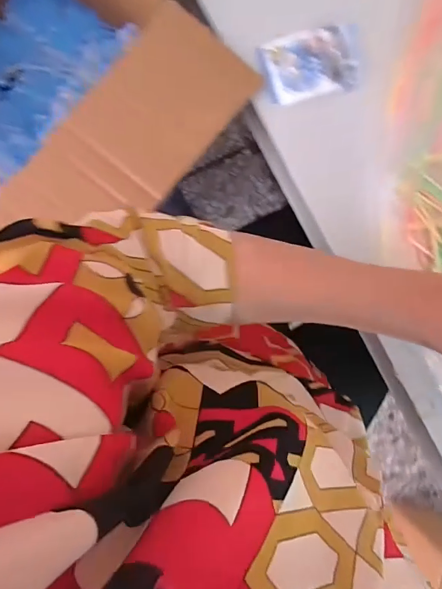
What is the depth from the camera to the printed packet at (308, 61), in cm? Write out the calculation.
Edges: (263, 74), (358, 53)
Real size across the view: about 10.0 cm
Size in pixels = sqrt((358 - 263)^2 + (74 - 53)^2) = 97 px
Focal length: about 400 px
Distance from the camera = focal length * real size / size in pixels = 400 * 10.0 / 97 = 41.2 cm
